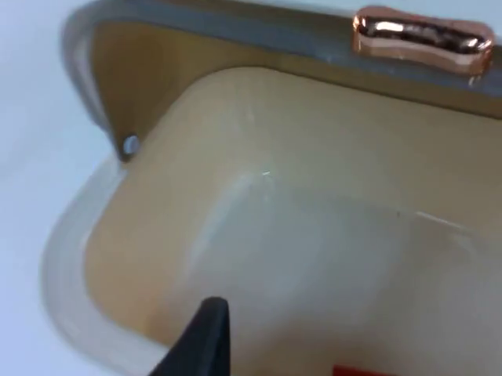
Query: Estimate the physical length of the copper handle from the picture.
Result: About 43 mm.
